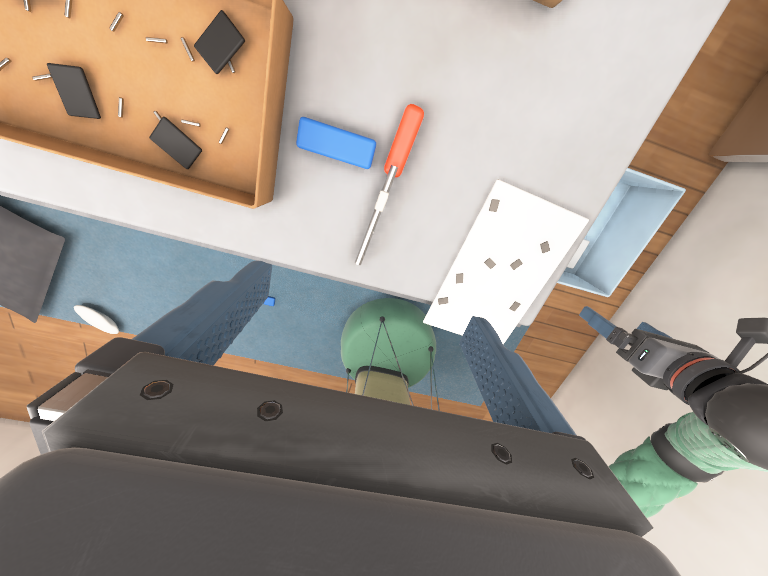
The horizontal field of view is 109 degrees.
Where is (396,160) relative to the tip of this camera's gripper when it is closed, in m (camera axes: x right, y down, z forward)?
(0.031, -0.260, 0.387)

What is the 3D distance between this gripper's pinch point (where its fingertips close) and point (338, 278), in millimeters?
579

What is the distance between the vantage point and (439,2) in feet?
1.515

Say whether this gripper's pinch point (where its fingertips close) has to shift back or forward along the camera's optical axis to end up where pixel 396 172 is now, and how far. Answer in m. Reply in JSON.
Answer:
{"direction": "forward", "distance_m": 0.395}

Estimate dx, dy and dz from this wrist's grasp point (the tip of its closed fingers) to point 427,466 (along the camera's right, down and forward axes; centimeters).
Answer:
(1.5, 2.4, -9.9)

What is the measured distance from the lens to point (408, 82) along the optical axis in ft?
1.668

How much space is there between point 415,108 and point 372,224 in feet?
0.740

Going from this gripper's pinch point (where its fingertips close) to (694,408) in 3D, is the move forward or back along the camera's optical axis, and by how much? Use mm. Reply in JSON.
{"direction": "forward", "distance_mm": 189}

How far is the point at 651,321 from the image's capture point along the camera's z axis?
4.674 feet

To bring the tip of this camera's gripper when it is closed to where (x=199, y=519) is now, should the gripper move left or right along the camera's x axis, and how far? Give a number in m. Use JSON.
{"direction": "left", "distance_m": 0.018}

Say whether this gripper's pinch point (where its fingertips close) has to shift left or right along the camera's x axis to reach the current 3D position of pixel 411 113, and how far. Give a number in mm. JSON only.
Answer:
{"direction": "right", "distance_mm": 57}

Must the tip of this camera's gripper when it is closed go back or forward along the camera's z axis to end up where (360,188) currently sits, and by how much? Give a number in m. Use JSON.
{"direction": "forward", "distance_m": 0.435}

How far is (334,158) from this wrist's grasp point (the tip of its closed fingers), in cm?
47.9

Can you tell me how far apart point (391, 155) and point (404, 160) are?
27mm

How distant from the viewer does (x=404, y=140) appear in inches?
20.65

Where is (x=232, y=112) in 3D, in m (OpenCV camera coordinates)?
(-0.287, -0.332, 0.520)

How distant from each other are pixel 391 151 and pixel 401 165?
1.26 inches

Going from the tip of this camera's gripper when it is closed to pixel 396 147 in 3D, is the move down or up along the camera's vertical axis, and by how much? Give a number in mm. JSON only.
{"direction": "up", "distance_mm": 281}

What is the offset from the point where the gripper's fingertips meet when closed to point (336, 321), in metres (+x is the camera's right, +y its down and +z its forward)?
(-0.271, 0.186, 1.454)

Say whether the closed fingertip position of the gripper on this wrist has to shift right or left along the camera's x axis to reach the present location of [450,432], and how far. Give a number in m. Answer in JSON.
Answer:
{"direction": "right", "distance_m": 0.021}
